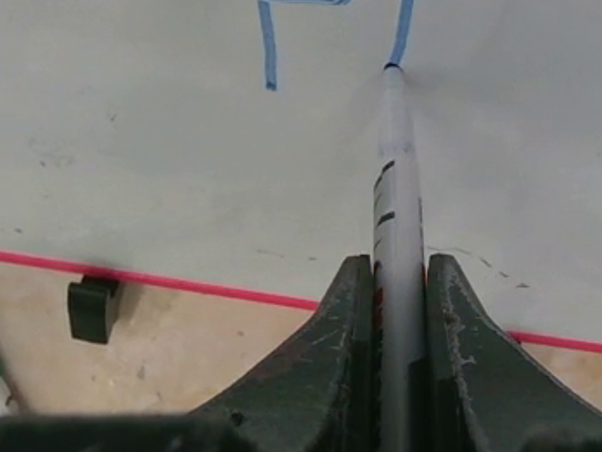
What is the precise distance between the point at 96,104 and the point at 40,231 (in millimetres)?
75

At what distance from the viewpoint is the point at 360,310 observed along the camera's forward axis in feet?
0.344

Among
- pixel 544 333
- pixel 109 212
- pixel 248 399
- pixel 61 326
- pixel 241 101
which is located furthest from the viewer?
pixel 61 326

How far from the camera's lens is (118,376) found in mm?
308

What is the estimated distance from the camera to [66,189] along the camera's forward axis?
0.817 ft

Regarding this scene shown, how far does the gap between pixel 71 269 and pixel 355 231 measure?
4.32 inches

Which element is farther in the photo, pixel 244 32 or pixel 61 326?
pixel 61 326

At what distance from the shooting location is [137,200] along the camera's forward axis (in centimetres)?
24.8

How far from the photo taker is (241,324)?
0.304 metres

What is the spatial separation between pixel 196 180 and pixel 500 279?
10.6 cm

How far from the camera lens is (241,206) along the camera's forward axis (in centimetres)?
24.2

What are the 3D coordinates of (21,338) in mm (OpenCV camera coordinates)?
(-103, 42, 307)

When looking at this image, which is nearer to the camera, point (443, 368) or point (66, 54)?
point (443, 368)

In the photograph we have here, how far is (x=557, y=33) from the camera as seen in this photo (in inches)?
6.33

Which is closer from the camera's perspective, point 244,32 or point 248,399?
point 248,399

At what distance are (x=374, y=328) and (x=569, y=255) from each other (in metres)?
0.153

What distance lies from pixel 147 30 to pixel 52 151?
65mm

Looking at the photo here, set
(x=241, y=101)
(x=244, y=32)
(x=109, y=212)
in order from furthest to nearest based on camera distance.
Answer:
(x=109, y=212) → (x=241, y=101) → (x=244, y=32)

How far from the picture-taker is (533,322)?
272 millimetres

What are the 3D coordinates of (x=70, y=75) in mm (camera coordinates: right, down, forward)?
(-59, -40, 205)

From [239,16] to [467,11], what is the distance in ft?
0.175

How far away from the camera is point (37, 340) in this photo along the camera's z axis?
307 millimetres

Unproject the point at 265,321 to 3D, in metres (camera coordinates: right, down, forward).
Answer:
(-0.013, 0.037, 0.304)
